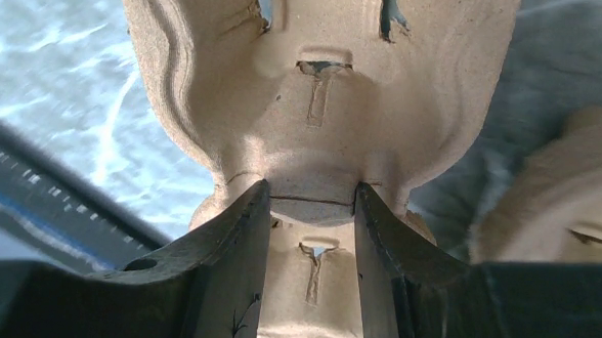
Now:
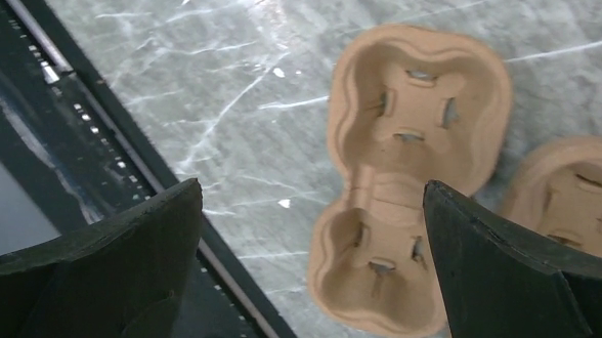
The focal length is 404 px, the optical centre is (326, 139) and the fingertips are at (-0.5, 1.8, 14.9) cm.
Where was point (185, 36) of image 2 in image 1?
[12, 25]
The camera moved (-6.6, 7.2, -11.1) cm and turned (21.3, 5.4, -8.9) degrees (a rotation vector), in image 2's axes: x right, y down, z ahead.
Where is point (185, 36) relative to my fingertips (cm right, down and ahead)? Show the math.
Same point in image 1: (12, 25)
Lens distortion: small
Without the rotation = (12, 25) rotated by (-21.3, -5.4, 8.9) degrees = (-22, 124)
Disparity in x = -22 - 185 = -207 px
Pixels from centre = -22 - 326 = -348 px
Depth = (focal length × move right - pixels from centre × move ahead) / disparity = (404 × (-6.6) - (-348) × (-11.1)) / (-207) = (-2666.4 - 3862.8) / (-207) = -6529.2 / (-207) = 31.5 cm
Right of the camera = (x - centre x) × depth / focal length = (185 - 326) × 31.5 / 404 = -11.0 cm
Down from the camera = (y - centre y) × depth / focal length = (36 - 139) × 31.5 / 404 = -8.0 cm
Offset = (right, down, depth) - fingertips = (-11.0, -8.0, 31.5) - (-0.5, 1.8, 14.9) = (-10.5, -9.8, 16.6) cm
Between the fingers? no
